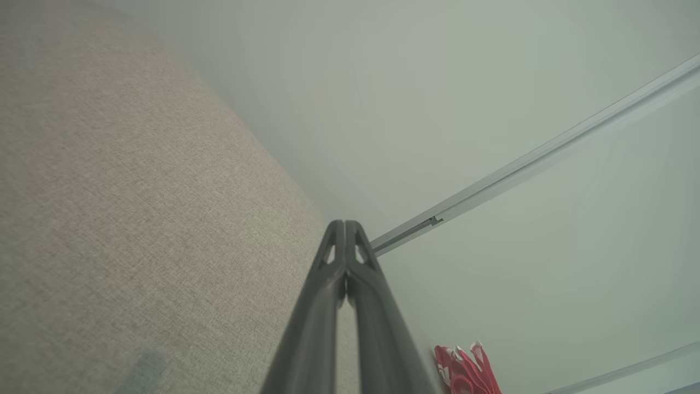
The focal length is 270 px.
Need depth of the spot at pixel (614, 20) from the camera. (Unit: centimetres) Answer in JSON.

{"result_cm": 49.0}

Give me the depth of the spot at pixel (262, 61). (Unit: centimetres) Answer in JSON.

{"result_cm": 59.4}

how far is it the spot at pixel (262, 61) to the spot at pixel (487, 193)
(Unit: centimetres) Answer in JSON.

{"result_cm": 64.4}

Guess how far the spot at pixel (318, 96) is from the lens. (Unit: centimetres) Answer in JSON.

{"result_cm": 62.0}

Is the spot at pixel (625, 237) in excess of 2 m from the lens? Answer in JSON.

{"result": false}

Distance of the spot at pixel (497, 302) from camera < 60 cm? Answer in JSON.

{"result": false}

